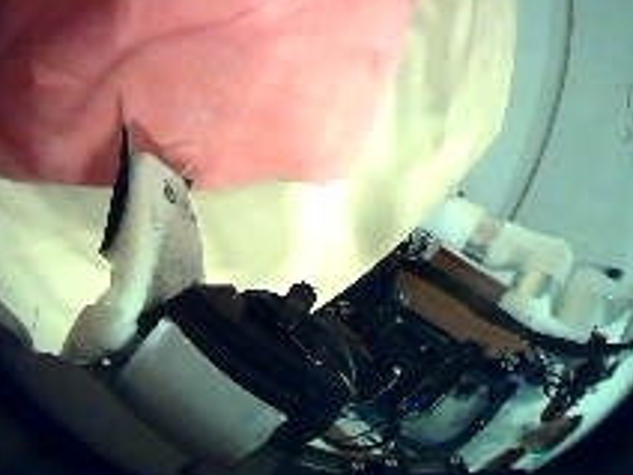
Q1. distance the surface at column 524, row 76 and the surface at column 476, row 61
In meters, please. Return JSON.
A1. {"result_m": 0.786}

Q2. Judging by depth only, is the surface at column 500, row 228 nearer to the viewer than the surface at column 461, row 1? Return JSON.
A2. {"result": false}

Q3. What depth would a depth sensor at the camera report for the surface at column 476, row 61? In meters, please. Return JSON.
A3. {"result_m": 0.201}

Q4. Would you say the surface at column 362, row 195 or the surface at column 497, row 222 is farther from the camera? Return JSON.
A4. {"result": "surface at column 497, row 222"}

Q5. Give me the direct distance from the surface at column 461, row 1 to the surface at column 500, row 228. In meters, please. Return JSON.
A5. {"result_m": 0.364}

